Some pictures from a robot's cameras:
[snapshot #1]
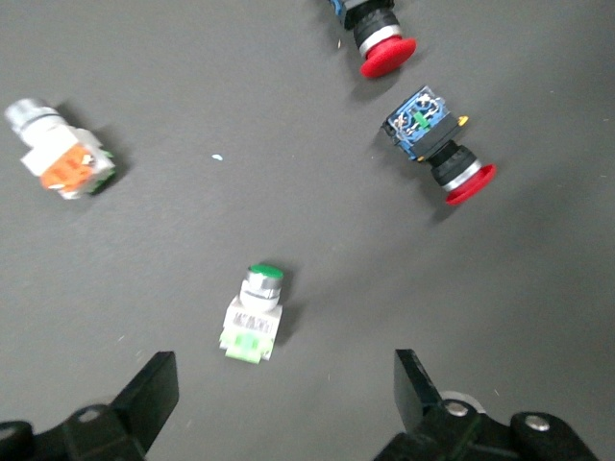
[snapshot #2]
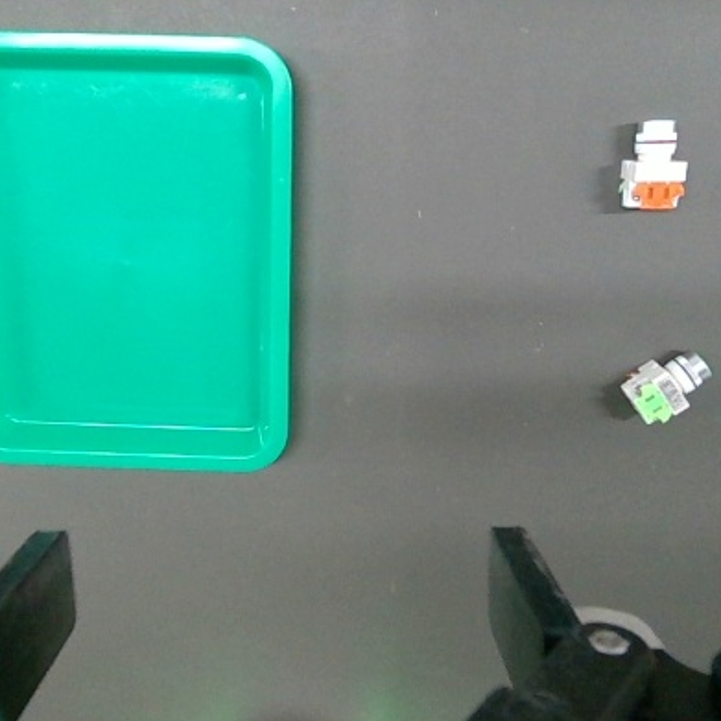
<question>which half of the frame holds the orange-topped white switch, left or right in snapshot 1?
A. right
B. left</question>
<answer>B. left</answer>
